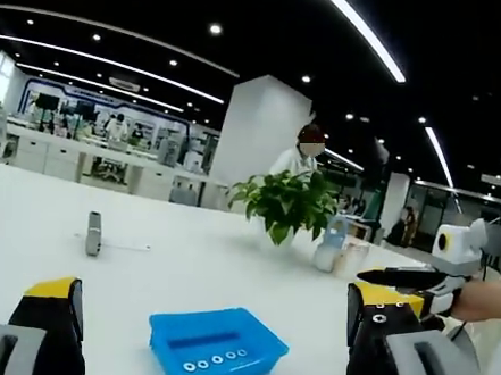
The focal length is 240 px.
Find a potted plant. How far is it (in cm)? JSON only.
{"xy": [289, 201], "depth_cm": 73.0}
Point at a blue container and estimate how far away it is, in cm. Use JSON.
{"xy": [213, 350], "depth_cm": 27.9}
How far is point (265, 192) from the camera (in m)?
0.810
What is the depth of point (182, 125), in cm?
539.5
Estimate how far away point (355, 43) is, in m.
2.040
